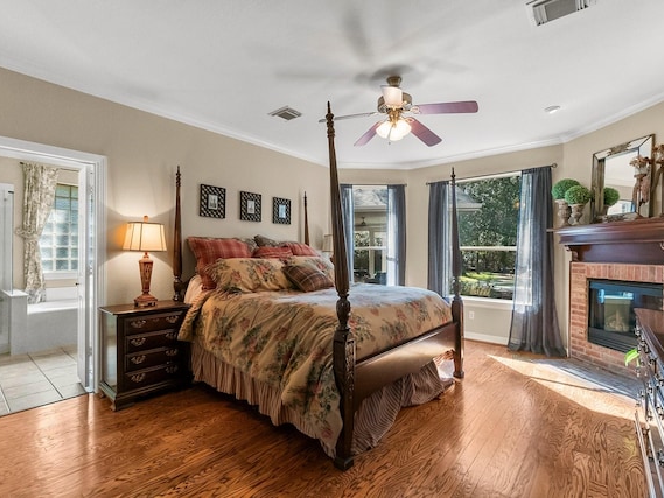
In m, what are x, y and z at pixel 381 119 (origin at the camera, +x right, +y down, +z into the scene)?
(0.51, -1.35, 3.93)

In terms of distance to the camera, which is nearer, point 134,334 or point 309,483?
point 309,483

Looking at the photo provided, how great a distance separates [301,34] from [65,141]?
2.15 meters

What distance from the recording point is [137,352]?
3068mm

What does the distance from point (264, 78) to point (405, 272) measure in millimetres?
3622

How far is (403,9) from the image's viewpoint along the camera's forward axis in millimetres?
2264

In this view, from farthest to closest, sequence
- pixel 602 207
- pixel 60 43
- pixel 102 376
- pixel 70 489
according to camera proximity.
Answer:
pixel 602 207 > pixel 102 376 > pixel 60 43 > pixel 70 489

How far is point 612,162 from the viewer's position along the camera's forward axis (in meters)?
3.94

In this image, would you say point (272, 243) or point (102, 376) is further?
point (272, 243)

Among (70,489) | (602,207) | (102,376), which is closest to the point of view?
(70,489)

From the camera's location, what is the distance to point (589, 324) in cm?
419

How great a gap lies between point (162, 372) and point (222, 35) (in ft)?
8.83

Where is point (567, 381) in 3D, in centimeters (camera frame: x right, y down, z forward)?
(223, 126, 361)

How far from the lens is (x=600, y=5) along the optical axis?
2.24 m

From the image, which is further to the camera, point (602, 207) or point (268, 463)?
point (602, 207)

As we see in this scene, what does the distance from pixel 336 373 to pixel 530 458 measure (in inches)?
53.0

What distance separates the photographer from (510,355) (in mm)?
4491

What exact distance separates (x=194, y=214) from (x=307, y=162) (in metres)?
2.00

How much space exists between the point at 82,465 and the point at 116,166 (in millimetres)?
2376

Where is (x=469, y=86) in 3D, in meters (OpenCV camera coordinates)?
(1.16, -1.37, 3.21)

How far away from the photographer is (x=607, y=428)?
2740mm

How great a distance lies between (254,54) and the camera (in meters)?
2.71

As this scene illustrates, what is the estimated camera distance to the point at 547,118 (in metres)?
3.93
